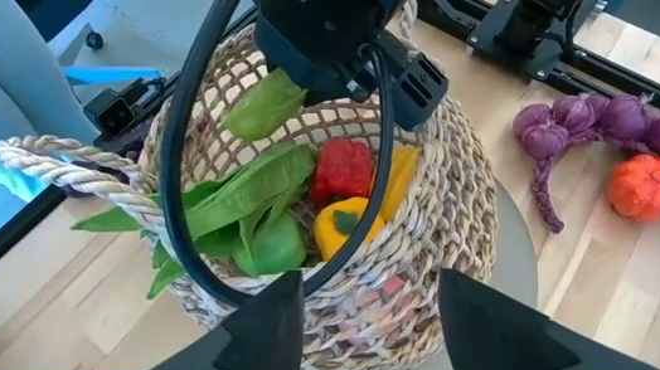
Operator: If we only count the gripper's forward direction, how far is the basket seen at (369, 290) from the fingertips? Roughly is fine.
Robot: 0.14 metres from the fingertips.
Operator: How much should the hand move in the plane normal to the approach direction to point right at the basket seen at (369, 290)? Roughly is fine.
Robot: It's 0.01 metres right and 0.08 metres down.
